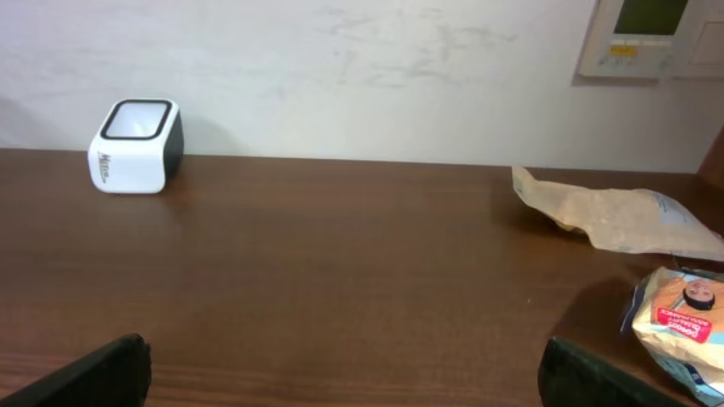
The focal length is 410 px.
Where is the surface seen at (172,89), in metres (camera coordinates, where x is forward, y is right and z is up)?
(0.576, -0.275, 0.165)

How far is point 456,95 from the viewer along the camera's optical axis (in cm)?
59.0

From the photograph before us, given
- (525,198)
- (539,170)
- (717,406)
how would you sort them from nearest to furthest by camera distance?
(717,406) → (525,198) → (539,170)

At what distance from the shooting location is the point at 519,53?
1.845 ft

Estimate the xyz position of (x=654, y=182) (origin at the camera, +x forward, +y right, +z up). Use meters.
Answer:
(0.618, 0.433, 0.031)

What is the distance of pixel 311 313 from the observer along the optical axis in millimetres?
340

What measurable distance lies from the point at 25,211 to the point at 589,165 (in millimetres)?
773

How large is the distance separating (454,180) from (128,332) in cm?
44.1

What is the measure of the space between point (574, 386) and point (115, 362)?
0.09m

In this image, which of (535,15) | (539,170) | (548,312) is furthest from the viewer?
(539,170)

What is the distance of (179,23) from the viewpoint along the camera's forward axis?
0.54 meters

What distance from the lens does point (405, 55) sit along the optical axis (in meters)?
0.56

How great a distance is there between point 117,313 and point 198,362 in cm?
9.3

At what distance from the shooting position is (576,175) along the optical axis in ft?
2.05

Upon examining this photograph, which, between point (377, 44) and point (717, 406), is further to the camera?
point (377, 44)

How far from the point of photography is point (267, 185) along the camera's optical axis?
54.2 centimetres

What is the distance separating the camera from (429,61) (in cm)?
56.6

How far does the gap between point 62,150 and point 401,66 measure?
1.746 ft

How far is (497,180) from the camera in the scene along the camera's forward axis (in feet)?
1.95

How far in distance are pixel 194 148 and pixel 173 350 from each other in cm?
39.6

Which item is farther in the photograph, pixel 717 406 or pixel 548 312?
pixel 548 312

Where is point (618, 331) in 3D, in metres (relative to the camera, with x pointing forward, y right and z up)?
(0.345, 0.213, -0.107)

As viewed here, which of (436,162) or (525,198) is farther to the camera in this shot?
(436,162)
